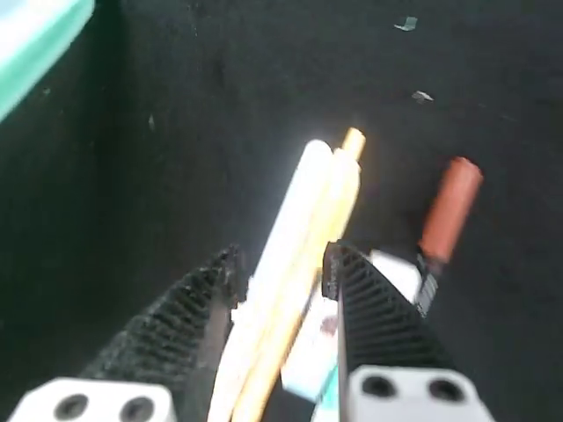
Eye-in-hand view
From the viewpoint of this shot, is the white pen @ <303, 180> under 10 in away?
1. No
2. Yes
2. Yes

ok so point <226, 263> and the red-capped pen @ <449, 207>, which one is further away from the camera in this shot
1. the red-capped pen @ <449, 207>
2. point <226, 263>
1. the red-capped pen @ <449, 207>

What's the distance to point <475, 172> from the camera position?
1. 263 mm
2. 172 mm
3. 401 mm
2. 172 mm

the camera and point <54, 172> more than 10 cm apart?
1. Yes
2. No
1. Yes

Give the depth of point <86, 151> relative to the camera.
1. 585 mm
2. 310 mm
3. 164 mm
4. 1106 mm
3. 164 mm

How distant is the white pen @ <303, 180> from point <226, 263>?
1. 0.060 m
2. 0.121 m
1. 0.060 m

